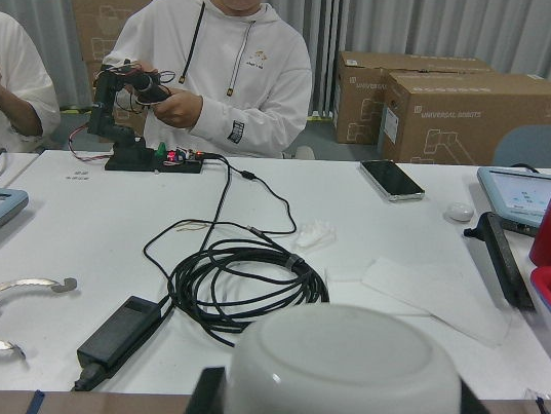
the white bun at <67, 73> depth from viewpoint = no white bun visible
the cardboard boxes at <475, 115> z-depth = 8.2 ft
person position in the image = <234, 72>
